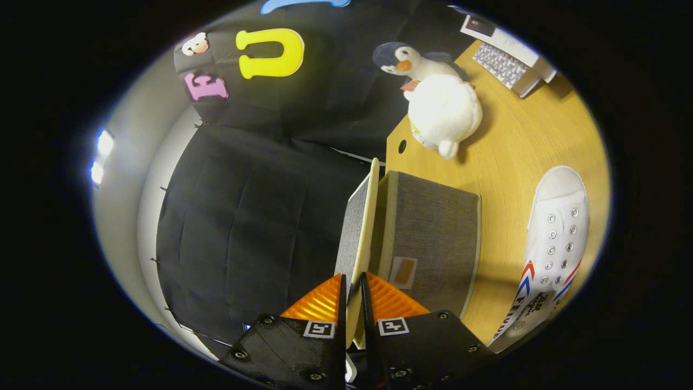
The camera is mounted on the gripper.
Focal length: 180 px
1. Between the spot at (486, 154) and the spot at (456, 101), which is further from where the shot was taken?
the spot at (486, 154)
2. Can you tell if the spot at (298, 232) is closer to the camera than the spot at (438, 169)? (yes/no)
no
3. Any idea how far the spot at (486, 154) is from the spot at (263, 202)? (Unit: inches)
37.9 inches
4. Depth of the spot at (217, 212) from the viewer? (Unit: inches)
31.0 inches
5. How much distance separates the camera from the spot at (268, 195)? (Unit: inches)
35.1 inches
